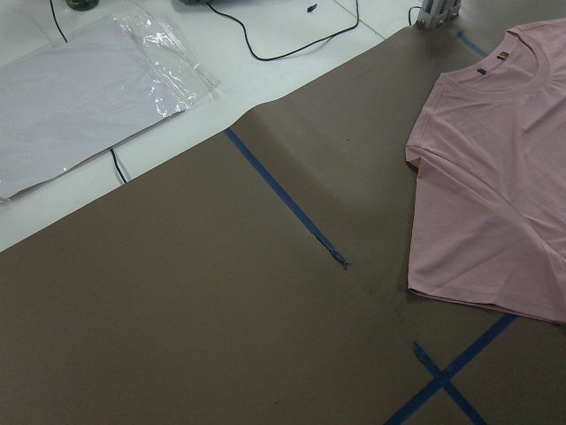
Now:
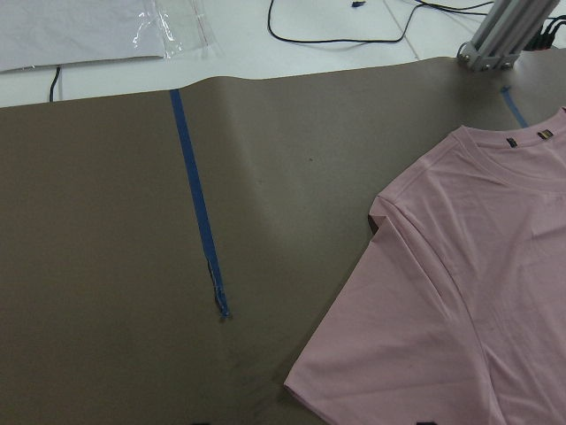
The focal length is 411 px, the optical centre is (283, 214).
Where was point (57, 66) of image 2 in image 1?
[110, 148]
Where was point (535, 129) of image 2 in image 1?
[494, 55]
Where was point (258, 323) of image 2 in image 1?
[370, 260]
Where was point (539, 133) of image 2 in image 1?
[498, 56]
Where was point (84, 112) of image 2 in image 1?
[175, 168]
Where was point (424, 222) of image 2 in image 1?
[446, 151]
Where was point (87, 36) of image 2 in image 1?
[120, 116]
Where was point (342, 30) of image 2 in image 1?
[309, 34]
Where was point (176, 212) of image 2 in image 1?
[277, 211]
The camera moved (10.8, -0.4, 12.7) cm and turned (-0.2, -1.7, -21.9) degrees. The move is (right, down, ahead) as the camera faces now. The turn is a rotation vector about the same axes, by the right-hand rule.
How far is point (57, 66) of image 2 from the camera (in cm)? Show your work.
Same point in image 1: (110, 148)
Lens distortion: small
Without the rotation = (110, 148) rotated by (0.2, 1.7, 21.9) degrees = (161, 90)
Disparity in x = 161 − 57 = 104 px
Pixels from centre = 161 − 283 = -122 px
Depth = (focal length × move right − pixels from centre × move ahead) ÷ disparity = (411 × 10.8 − (-122) × 12.7) ÷ 104 = (4438.8 − (-1549.4)) ÷ 104 = 5988.2 ÷ 104 = 57.6 cm
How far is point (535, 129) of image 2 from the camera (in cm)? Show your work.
Same point in image 1: (494, 55)
Lens distortion: small
Without the rotation = (494, 55) rotated by (0.2, 1.7, 21.9) degrees = (555, 145)
Disparity in x = 555 − 535 = 20 px
Pixels from centre = 555 − 283 = 272 px
Depth = (focal length × move right − pixels from centre × move ahead) ÷ disparity = (411 × 10.8 − 272 × 12.7) ÷ 20 = (4438.8 − 3454.4) ÷ 20 = 984.4 ÷ 20 = 49.2 cm
